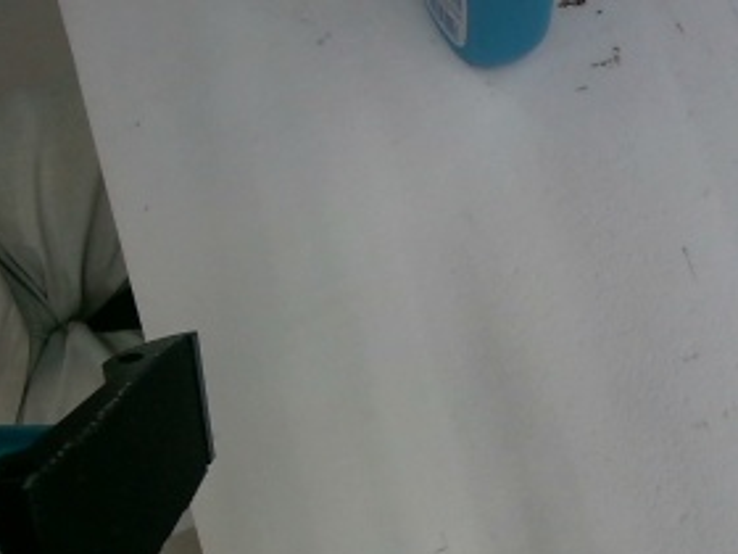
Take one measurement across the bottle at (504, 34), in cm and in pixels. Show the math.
Physical size ≈ 4.5 cm
Edge pixels: (441, 34), (544, 34)
Size in pixels = 544 - 441 = 103 px
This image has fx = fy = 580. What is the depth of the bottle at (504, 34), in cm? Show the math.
Depth = focal length * physical size / size in pixels = 580 * 4.5 / 103 = 25.3 cm
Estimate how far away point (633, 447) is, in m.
0.236
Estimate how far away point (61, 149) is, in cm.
41.6
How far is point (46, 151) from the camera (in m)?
0.413
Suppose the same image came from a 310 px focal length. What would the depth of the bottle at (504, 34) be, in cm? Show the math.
Depth = focal length * physical size / size in pixels = 310 * 4.5 / 103 = 13.5 cm
